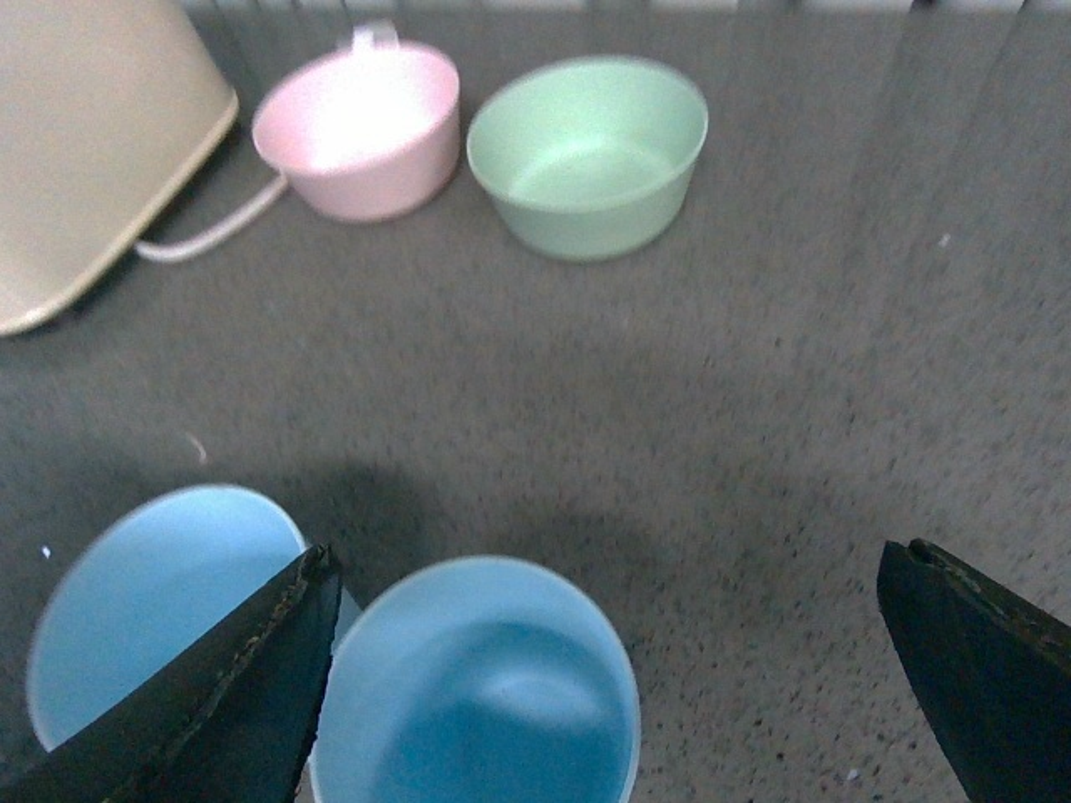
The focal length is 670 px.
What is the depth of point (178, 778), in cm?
6.3
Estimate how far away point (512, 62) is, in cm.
46.3
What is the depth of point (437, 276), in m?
0.35
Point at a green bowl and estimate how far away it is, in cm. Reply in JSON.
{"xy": [586, 149], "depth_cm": 38.5}
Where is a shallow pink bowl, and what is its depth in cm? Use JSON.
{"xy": [362, 129], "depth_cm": 42.5}
